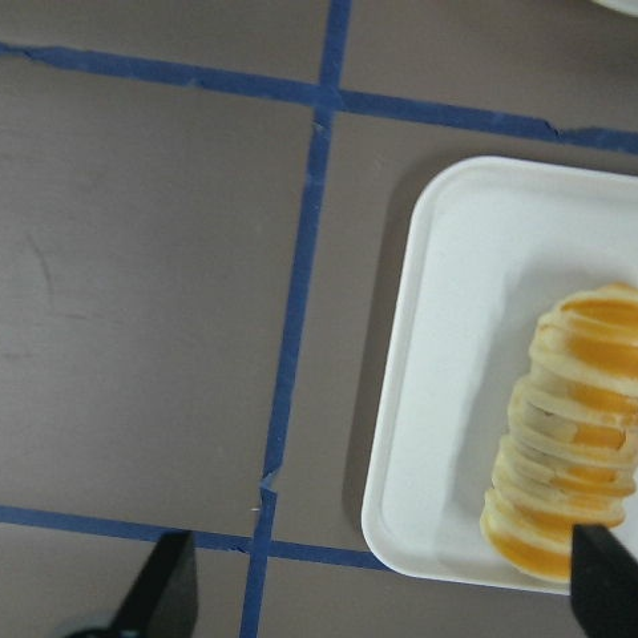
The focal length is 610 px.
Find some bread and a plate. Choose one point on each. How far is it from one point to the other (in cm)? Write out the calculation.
Bread: at (586, 406), depth ≈ 27.9 cm
Plate: at (512, 235), depth ≈ 30.1 cm
Difference across the image ≈ 8.5 cm
Depth difference = 30.1 - 27.9 = 2.2 cm
Total distance = sqrt(difference across the image^2 + depth difference^2) = sqrt(8.5^2 + 2.2^2) = 8.8 cm
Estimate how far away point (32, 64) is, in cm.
28.5
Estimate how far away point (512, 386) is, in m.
0.32
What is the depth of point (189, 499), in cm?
33.4
